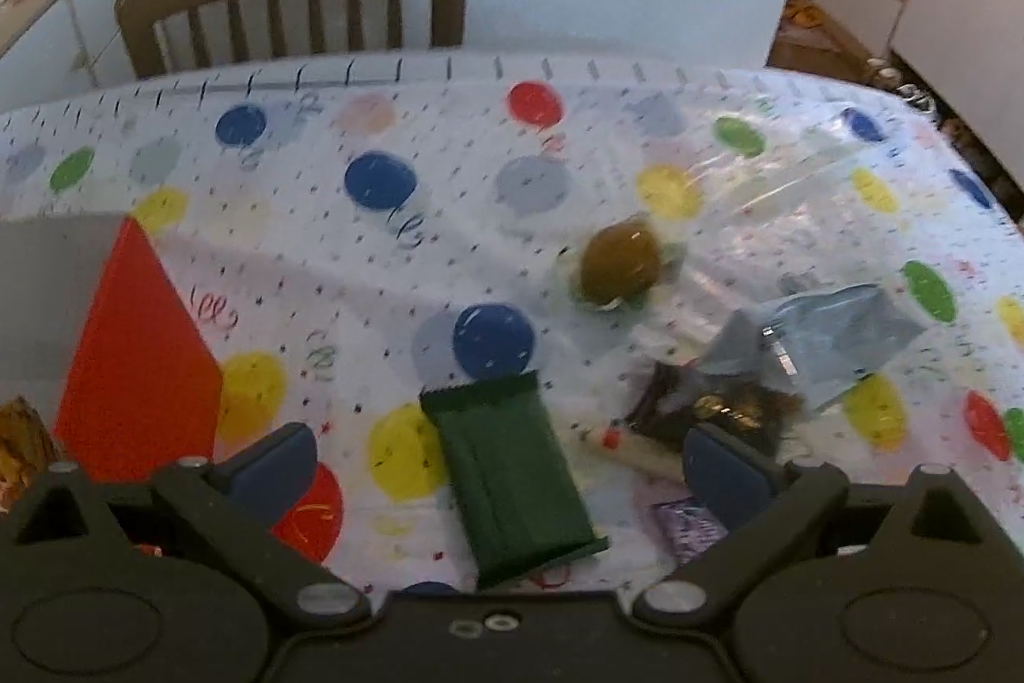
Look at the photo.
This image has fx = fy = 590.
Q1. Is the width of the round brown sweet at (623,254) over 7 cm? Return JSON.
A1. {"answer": false}

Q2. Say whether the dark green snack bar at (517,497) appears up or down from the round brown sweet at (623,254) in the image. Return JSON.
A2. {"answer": "down"}

